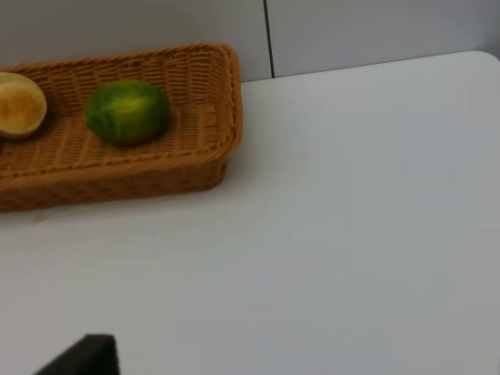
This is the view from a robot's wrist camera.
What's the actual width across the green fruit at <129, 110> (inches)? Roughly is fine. about 3 in
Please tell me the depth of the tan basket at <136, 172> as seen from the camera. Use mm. about 486 mm
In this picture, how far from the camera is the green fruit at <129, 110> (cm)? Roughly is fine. about 55 cm
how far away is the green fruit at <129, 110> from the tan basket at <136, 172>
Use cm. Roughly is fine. about 9 cm
